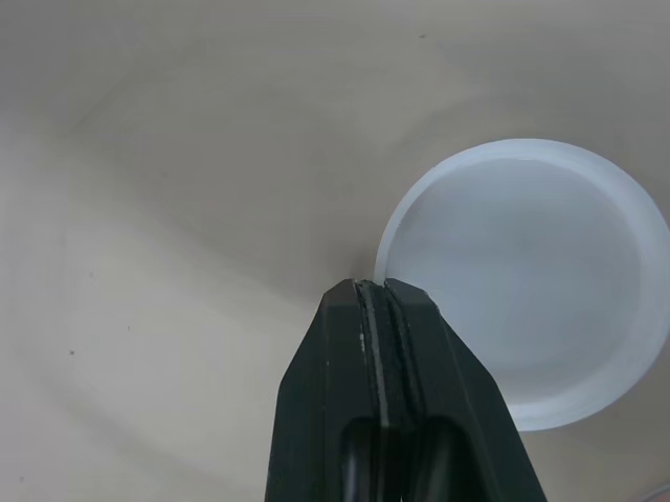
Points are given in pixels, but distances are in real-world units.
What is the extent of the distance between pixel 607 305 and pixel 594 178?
3.1cm

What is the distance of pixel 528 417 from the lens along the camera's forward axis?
0.329ft

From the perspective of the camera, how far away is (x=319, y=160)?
0.358 ft

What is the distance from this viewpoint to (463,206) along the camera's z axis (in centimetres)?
10.1

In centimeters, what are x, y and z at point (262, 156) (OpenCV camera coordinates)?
(-2.0, -2.4, 10.8)

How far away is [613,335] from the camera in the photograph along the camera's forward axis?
9.9 cm

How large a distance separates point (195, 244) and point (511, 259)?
82mm

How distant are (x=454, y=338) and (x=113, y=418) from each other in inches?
3.83

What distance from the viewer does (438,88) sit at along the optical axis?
0.11 metres

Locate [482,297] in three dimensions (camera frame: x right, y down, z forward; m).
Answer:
(0.036, 0.012, 0.103)

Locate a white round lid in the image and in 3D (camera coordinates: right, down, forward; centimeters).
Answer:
[523,303], at (4.6, 1.3, 10.2)

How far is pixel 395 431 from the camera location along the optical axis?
0.06m

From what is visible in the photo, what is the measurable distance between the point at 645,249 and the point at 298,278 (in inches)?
3.35

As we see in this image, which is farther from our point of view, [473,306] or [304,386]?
[473,306]

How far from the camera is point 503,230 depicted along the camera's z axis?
0.333 feet

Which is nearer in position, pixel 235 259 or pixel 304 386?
pixel 304 386

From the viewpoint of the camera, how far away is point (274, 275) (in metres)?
0.11
